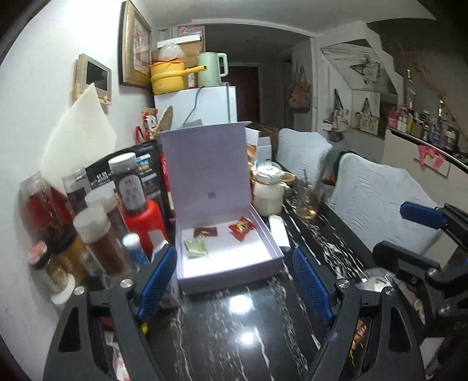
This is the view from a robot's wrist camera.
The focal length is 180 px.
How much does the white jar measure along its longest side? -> 0.153 m
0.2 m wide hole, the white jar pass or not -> yes
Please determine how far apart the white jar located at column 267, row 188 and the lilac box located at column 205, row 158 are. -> 0.190 m
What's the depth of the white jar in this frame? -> 0.502 m
